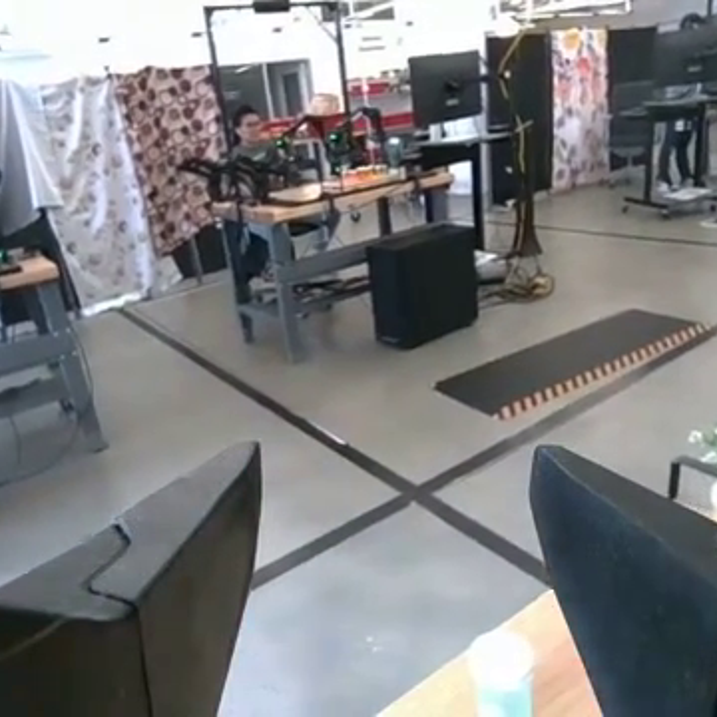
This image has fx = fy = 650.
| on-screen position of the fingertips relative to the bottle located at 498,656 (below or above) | Above. |
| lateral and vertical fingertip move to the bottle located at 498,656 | 5.4 cm right and 15.9 cm down. |
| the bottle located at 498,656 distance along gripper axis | 12.2 cm. |
